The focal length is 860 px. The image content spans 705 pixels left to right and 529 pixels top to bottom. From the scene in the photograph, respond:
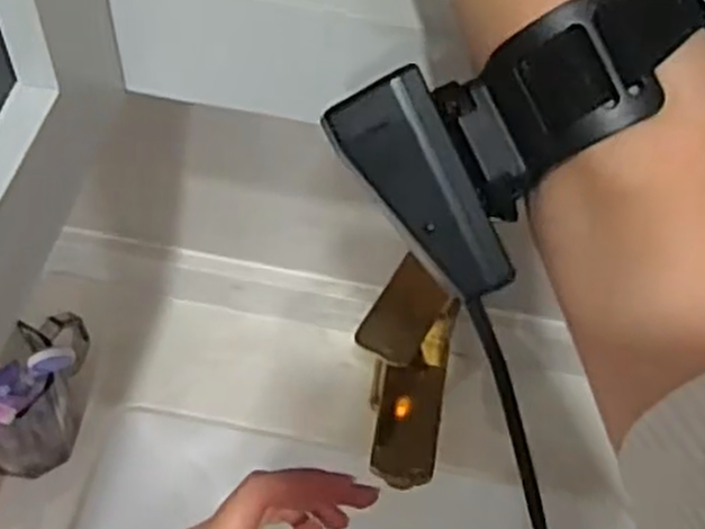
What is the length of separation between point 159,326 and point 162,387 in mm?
58

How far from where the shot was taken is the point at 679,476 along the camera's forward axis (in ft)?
0.67

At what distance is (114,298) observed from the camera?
715 mm

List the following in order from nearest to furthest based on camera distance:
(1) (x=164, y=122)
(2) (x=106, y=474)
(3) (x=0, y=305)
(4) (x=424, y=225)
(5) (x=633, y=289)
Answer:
(5) (x=633, y=289)
(4) (x=424, y=225)
(3) (x=0, y=305)
(1) (x=164, y=122)
(2) (x=106, y=474)

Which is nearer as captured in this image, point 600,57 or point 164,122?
point 600,57

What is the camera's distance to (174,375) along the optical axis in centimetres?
68.9

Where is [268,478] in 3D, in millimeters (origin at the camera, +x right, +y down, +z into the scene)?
(-33, 85, 335)

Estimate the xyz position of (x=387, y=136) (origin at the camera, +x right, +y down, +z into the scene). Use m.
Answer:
(0.010, -0.036, 0.249)

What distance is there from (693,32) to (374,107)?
0.278 feet

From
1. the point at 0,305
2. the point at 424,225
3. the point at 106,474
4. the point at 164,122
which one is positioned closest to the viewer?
the point at 424,225

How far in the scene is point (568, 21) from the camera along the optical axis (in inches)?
8.88

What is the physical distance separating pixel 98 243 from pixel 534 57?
0.51 meters

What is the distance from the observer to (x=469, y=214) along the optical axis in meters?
0.25

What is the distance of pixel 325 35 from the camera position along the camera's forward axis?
34.4 cm

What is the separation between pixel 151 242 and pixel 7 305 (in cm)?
37.8

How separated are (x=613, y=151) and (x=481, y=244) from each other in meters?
0.05

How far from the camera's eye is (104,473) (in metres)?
0.65

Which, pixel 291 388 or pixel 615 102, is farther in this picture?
pixel 291 388

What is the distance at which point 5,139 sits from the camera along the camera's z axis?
29.5 centimetres

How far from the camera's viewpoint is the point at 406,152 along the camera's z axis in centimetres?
24.9

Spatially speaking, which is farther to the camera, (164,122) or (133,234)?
(133,234)

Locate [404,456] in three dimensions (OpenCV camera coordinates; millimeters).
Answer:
(33, 122, 543)

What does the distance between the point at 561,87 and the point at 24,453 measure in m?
0.50
